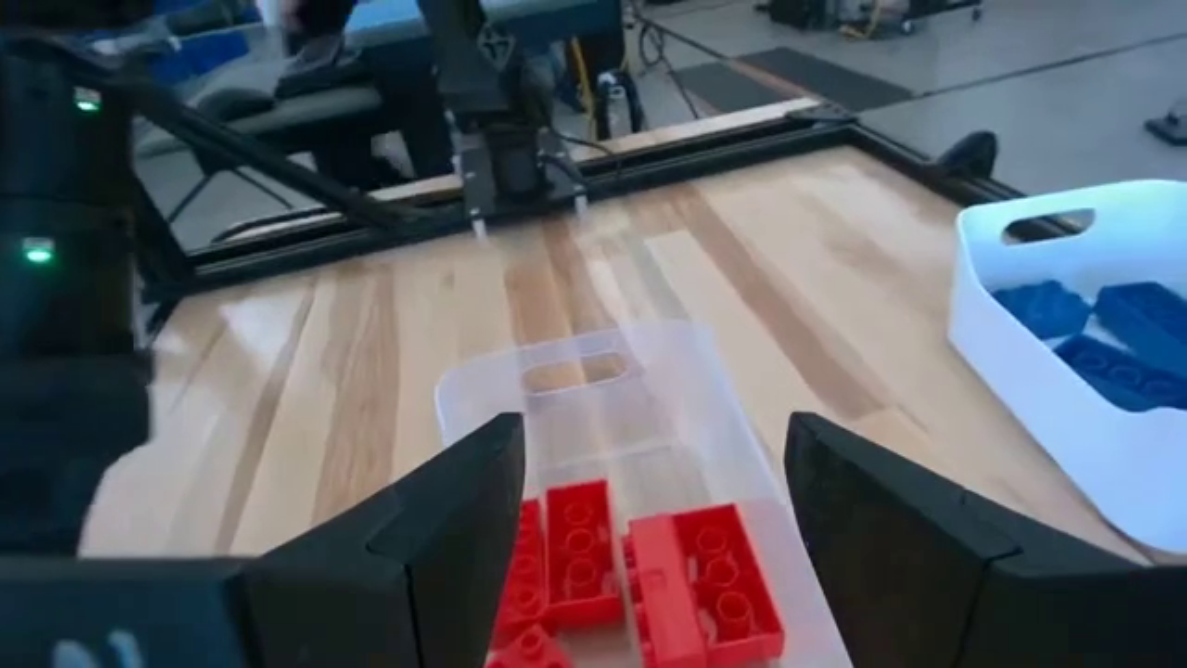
(1) On a centred gripper, which side is a bumper pad against the white bin seen at (1119, 451) least needed, right or left?
Solution: left
(2) Which side edge of the image, right or left, would the blue block seen at (1045, 305) reach if pushed sideways along the longest route out?
Solution: left
